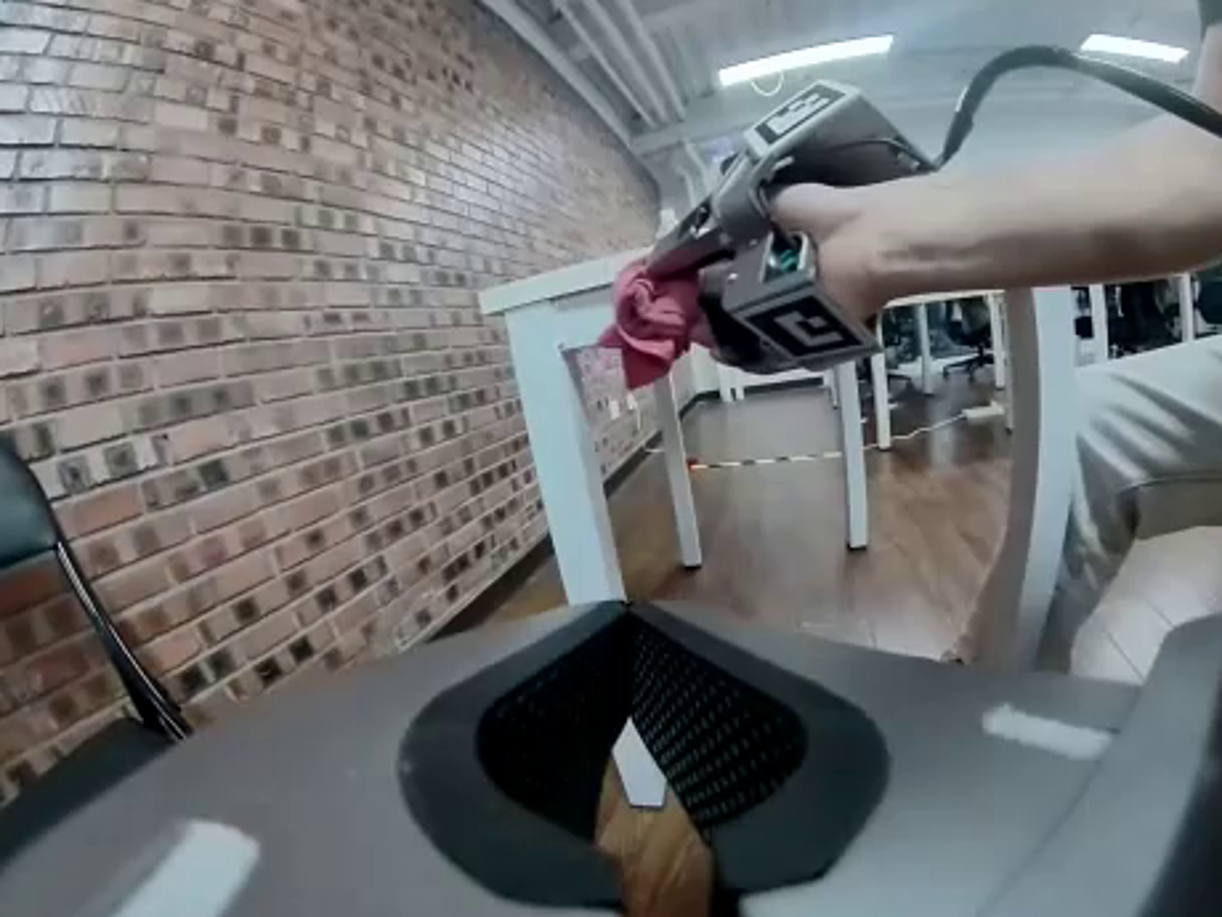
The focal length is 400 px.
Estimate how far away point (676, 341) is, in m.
0.29
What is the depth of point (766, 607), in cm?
93.1
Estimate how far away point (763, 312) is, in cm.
18.1
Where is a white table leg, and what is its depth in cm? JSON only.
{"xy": [880, 376], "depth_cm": 173.0}
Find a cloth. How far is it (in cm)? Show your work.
Location: (654, 322)
Endpoints: (629, 386), (665, 280)
Apparent span = √((665 − 629)² + (386 − 280)²) = 112 px
Physical span ≈ 8.6 cm
Depth = focal length × physical span / apparent span = 400 × 8.6 / 112 = 30.7 cm
